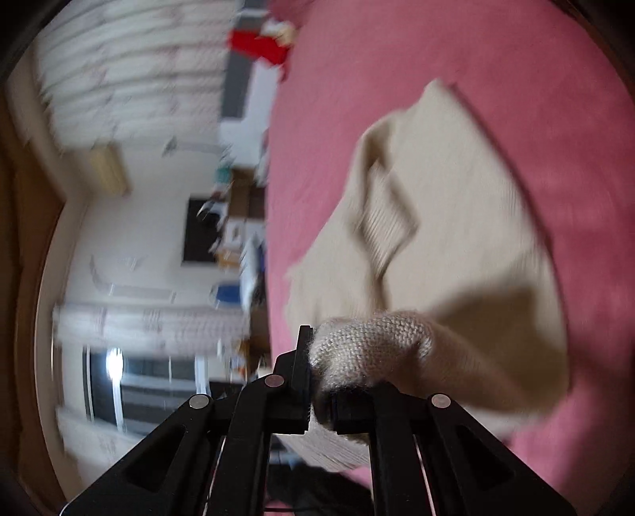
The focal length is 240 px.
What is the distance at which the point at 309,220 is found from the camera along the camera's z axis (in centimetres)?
51.0

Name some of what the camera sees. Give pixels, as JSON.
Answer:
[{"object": "blanket", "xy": [417, 52]}, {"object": "window", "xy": [139, 377]}]

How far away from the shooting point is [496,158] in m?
0.111

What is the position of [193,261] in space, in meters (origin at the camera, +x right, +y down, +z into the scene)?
(-1.239, -0.081, 2.228)

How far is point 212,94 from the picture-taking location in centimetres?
141.7

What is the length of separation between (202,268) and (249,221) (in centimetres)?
67.3

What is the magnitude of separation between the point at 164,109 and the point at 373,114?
213.0cm

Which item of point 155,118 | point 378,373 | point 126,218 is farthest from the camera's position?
point 126,218

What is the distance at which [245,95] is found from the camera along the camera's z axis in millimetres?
1467

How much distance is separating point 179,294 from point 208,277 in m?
0.339

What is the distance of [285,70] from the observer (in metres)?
1.058

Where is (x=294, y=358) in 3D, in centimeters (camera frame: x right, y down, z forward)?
(-1.0, 3.7, 9.7)

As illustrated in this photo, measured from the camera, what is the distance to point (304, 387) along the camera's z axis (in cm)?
7.9

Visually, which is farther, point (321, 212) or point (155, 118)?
point (155, 118)

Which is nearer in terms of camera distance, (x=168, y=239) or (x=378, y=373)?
(x=378, y=373)

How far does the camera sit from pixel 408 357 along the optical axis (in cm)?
8.8

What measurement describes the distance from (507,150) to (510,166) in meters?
0.012

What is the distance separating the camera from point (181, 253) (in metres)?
2.201
